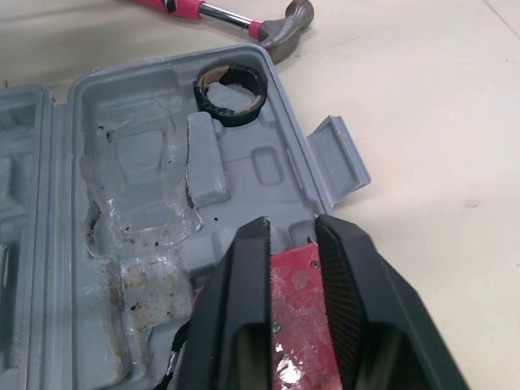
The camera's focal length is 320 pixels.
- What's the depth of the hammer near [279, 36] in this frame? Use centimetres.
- About 21.6 centimetres.
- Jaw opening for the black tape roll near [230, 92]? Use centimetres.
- About 4.2 centimetres.
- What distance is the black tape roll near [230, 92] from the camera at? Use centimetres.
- About 19.9 centimetres.
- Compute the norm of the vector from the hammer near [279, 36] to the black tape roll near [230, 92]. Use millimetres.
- About 57 millimetres.
